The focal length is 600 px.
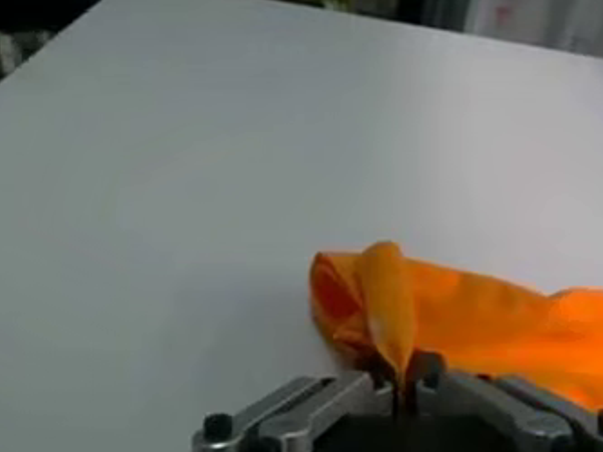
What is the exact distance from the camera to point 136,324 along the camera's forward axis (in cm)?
25.6

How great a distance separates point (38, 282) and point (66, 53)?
249 mm

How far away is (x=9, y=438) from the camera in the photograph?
0.21 m

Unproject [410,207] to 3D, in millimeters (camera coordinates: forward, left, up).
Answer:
(347, -65, 11)

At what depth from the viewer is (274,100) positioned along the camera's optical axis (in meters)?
0.44

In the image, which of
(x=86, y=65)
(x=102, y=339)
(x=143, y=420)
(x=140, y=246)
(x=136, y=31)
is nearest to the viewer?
(x=143, y=420)

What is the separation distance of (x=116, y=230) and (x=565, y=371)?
0.22 meters

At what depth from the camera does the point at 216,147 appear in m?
0.38

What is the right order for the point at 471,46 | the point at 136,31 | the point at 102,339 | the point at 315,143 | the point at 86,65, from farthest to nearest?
the point at 471,46, the point at 136,31, the point at 86,65, the point at 315,143, the point at 102,339

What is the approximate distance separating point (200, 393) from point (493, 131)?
1.009ft

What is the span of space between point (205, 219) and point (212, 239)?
0.054 feet

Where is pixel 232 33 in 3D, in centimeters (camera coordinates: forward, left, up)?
(52.8, 5.9, 16.9)

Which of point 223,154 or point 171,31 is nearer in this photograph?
point 223,154

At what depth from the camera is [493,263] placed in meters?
0.31

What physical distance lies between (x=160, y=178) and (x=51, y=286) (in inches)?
3.76

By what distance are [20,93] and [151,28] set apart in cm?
15.1

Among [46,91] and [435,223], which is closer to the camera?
[435,223]

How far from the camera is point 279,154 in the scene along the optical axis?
1.238 feet

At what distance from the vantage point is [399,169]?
379 millimetres

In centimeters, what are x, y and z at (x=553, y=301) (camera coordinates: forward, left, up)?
(26.9, -11.9, -3.5)

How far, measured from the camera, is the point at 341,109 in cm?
43.6

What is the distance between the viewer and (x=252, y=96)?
435mm

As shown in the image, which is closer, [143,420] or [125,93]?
[143,420]
